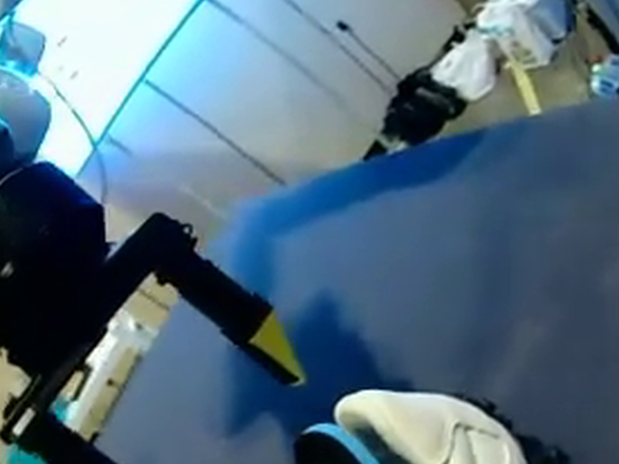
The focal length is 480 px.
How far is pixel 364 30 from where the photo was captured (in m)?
2.430

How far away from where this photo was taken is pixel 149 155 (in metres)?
2.082

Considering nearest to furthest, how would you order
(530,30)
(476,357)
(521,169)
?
(476,357) < (521,169) < (530,30)

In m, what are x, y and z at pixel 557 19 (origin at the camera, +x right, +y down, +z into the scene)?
(1.147, -1.034, 1.843)

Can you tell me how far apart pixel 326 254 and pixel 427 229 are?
164 mm

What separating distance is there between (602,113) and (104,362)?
173.5 centimetres

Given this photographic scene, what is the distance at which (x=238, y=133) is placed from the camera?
2232 millimetres

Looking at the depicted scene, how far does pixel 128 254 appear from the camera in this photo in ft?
0.688

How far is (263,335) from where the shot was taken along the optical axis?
225 mm

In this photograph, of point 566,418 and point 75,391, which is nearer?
point 566,418

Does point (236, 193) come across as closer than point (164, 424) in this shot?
No

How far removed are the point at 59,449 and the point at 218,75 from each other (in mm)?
2193

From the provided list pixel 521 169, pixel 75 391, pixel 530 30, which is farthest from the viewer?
pixel 530 30

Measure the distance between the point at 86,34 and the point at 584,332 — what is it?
68.05 inches

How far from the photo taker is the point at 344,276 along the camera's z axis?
49.7 cm

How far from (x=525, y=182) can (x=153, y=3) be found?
1507mm

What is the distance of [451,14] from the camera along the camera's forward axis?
103.11 inches

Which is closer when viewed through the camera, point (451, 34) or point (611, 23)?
point (611, 23)

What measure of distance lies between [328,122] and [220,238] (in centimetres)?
153.6

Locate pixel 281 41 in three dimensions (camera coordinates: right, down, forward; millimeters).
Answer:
(-130, -973, 2272)

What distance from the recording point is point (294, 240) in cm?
66.8

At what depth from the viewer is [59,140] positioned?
1.617m

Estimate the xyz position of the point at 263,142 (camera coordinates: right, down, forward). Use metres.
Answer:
(-0.219, -0.441, 2.284)
